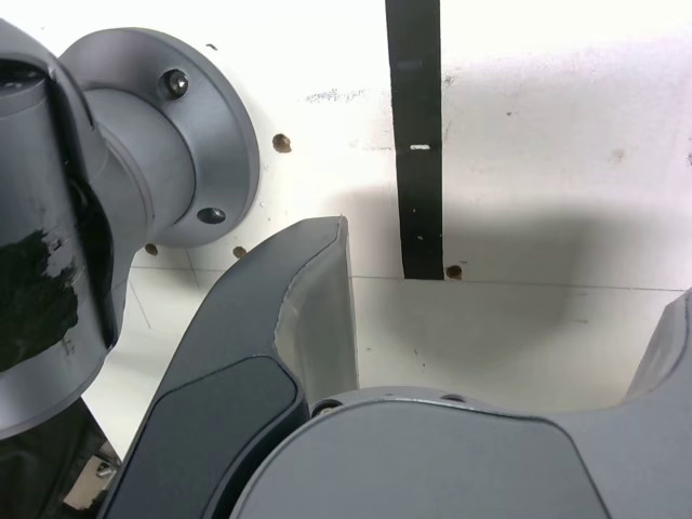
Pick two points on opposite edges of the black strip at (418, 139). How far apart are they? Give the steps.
True size ≈ 1.9 cm
Endpoints: (395, 140), (441, 139)
Size in the image = √((441 − 395)² + (140 − 139)²) = 46 px
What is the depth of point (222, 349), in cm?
7.8
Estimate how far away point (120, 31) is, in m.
0.17
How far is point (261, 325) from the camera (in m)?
0.08
